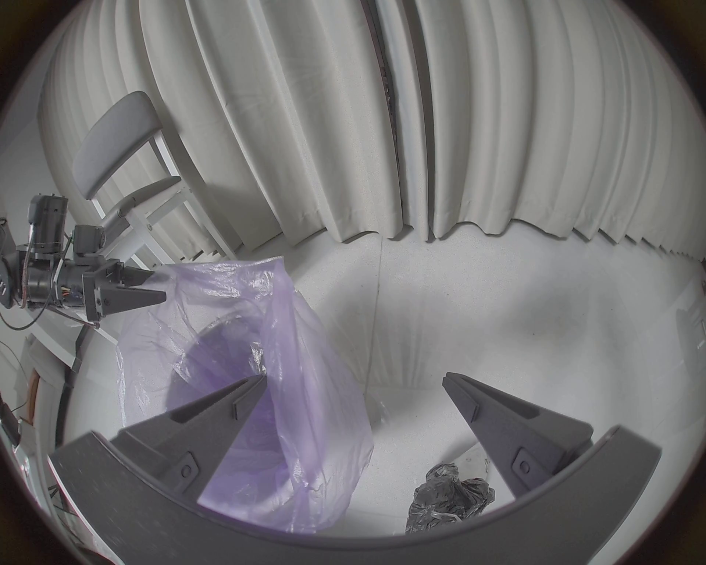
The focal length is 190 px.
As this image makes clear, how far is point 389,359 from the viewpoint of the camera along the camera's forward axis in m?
0.375

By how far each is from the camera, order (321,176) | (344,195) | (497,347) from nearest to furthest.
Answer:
(497,347) → (321,176) → (344,195)

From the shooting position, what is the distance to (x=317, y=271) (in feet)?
1.982

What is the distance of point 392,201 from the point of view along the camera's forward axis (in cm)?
50.8

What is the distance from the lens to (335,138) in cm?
42.7

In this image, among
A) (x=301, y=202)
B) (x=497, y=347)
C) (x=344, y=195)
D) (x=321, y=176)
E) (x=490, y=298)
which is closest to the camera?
(x=497, y=347)

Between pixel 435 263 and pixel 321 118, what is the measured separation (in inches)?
19.41

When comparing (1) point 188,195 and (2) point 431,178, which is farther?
(1) point 188,195

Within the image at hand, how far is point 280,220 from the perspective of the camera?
2.030ft

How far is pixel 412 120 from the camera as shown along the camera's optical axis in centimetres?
32.0

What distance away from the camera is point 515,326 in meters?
0.339

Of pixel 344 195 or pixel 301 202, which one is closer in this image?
pixel 344 195

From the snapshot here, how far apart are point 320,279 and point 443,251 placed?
38.2 cm

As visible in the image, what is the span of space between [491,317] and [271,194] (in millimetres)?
706

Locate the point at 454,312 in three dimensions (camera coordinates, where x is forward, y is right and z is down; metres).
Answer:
(0.404, 0.236, 0.069)

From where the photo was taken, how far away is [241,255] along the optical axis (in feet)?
2.572

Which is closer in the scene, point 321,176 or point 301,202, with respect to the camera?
point 321,176

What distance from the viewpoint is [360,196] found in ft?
1.826

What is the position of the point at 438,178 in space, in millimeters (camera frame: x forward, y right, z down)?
(417, 217, -261)

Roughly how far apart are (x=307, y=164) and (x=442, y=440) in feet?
2.436

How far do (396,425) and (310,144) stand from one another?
0.646m

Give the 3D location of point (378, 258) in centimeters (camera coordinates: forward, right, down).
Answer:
(58.1, 7.9, -7.5)

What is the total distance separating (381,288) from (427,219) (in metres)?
0.233
